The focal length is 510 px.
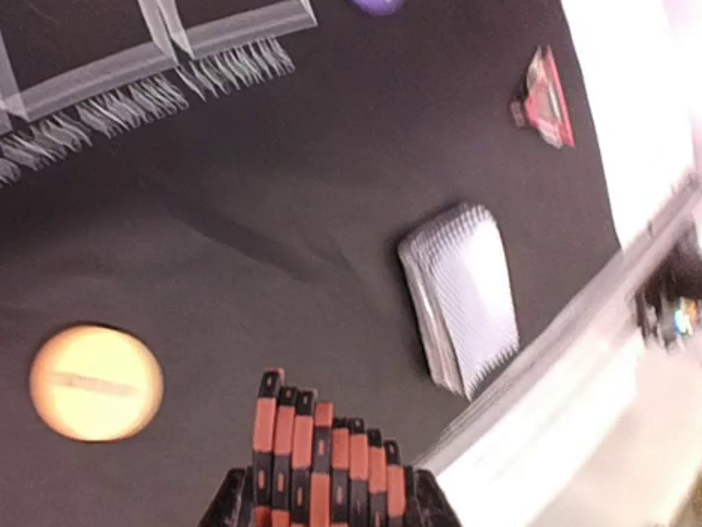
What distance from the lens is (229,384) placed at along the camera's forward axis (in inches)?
8.84

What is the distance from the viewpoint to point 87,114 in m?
0.18

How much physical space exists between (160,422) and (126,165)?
11.2 cm

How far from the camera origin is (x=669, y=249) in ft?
1.70

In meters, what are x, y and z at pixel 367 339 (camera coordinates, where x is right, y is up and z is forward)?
(0.009, -0.040, 0.268)

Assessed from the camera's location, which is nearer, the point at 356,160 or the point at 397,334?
the point at 356,160

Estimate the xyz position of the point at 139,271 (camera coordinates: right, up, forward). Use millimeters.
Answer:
(-86, -4, 197)

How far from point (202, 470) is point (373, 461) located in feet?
0.54

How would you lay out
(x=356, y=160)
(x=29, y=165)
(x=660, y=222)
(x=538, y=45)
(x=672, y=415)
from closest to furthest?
(x=29, y=165) → (x=356, y=160) → (x=538, y=45) → (x=660, y=222) → (x=672, y=415)

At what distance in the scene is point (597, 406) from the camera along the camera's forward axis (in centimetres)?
44.2

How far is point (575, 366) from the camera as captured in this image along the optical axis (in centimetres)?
40.4

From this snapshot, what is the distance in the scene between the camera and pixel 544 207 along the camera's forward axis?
0.35 m

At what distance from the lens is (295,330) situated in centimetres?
24.2

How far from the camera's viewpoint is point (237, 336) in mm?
225

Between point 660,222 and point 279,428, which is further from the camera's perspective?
point 660,222

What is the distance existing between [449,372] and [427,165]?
0.385ft

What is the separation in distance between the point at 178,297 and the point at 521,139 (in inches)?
9.80

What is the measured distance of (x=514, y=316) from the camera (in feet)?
1.02

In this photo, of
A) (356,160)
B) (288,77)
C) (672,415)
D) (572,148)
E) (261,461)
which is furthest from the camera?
(672,415)

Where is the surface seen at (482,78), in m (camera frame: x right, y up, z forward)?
(0.085, 0.117, 0.305)

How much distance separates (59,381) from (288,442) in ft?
0.46

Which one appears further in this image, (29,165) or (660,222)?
(660,222)

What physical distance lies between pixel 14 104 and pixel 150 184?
0.07 meters
